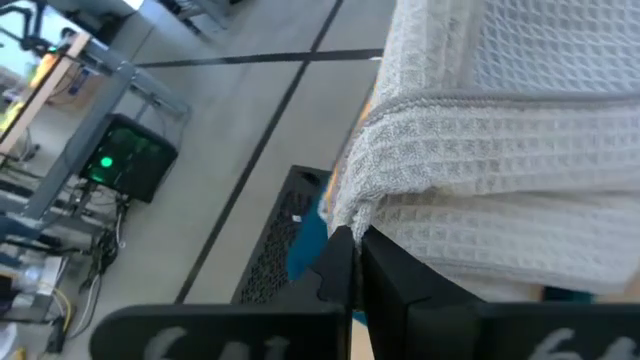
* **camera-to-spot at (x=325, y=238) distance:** 0.3 m
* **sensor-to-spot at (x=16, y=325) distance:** 2.5 m
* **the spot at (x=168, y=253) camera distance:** 1.9 m
